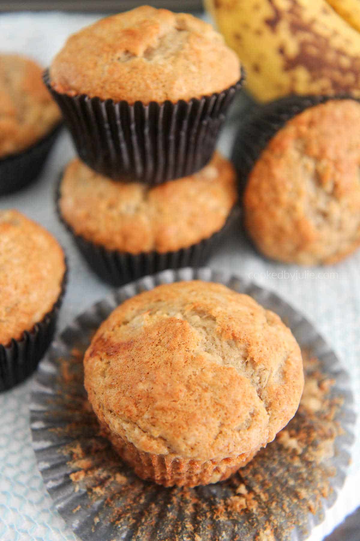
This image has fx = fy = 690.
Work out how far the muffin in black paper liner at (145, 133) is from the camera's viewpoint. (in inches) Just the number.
10.4
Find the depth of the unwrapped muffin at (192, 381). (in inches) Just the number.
8.3
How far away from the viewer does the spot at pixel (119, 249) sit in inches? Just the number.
11.3
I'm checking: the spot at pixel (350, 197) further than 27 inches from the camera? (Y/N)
N.
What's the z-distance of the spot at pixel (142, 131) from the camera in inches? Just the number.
10.4
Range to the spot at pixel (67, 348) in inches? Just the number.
10.0
